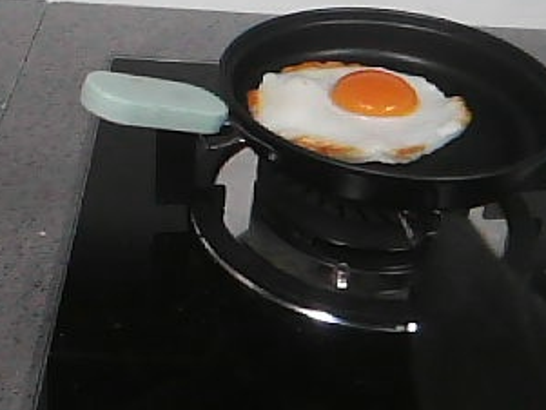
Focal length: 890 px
<question>Give me the depth of the fried egg at pixel column 361, row 109.</question>
<answer>Approx. 432 mm</answer>
<question>How far is the black pan at pixel column 488, row 153 from where the picture was taken?</question>
<answer>Approx. 433 mm</answer>
<question>Which is further off, the point at column 485, row 247 or the hob at pixel column 191, row 376?</question>
<answer>The hob at pixel column 191, row 376</answer>
<question>how far is it the black pan at pixel column 488, row 153 to the point at column 24, row 167</question>
<answer>Approx. 251 mm</answer>
